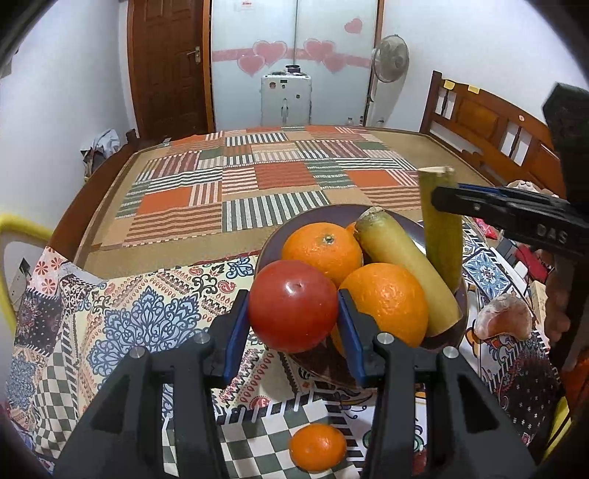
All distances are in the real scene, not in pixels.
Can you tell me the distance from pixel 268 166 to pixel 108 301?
2.252 ft

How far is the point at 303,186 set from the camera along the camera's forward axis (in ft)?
2.228

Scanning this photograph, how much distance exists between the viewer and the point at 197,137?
100.3 centimetres

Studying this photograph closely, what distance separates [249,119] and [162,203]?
59.55 inches

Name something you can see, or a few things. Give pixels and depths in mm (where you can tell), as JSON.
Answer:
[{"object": "red tomato", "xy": [293, 306], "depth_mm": 94}, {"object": "striped patchwork mat", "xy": [258, 177], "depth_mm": 712}, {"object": "dark plate", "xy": [271, 241], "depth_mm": 208}, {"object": "small tangerine", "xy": [317, 451]}, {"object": "peeled tangerine", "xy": [504, 317]}, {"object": "patterned cloth", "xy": [129, 317], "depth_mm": 164}]

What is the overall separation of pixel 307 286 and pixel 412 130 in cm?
194.7

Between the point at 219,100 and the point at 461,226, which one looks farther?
the point at 219,100

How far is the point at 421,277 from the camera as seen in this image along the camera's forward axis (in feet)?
0.473

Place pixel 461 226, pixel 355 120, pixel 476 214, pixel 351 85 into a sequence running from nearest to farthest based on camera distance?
pixel 476 214 < pixel 461 226 < pixel 351 85 < pixel 355 120

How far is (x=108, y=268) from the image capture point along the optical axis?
413 mm

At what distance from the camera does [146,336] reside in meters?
0.154

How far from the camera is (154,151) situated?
2.980 feet

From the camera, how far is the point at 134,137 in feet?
2.892

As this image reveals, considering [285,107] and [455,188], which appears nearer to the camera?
[455,188]

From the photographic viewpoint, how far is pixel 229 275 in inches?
8.25

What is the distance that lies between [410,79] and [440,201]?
1.939m

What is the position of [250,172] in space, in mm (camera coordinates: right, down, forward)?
(-153, -222, 735)

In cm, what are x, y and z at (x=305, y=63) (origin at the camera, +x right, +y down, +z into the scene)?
(8.7, -150.6, 153.4)
